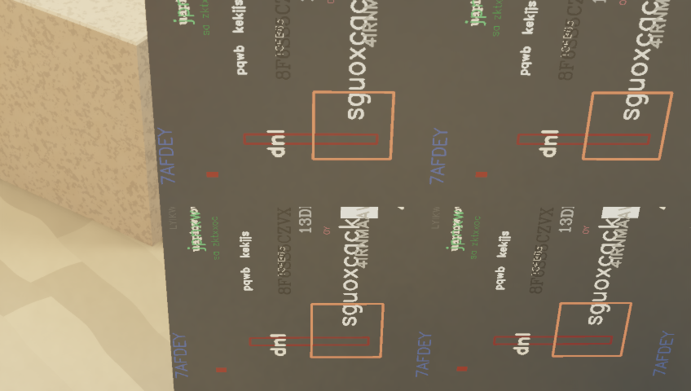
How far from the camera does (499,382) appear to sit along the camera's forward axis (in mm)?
359

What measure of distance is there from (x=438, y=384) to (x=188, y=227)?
0.08 m

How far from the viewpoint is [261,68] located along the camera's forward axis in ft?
0.98

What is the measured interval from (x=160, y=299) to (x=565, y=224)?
0.20 metres

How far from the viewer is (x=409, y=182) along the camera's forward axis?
0.32 metres

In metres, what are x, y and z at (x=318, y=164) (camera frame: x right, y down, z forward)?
(-0.006, -0.007, 0.315)

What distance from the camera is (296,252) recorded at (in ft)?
1.08

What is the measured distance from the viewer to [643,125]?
12.26 inches

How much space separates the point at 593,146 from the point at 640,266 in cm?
4.0

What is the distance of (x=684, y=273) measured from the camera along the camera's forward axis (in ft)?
1.11

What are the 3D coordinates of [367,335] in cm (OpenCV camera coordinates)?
(0.6, 3.6, 34.8)

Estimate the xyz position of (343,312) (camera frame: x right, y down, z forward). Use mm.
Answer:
(-1, 29, 343)

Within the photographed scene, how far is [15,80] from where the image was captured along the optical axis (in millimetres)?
502

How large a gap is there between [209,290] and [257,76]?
0.06 m

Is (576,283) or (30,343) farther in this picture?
(30,343)

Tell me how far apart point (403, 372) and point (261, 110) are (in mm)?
89

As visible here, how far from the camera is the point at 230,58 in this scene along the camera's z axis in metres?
0.30

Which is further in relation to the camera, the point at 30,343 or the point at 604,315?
the point at 30,343

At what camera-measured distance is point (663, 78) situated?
30.4 centimetres

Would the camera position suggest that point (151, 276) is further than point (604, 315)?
Yes

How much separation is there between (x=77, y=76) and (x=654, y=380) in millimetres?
232
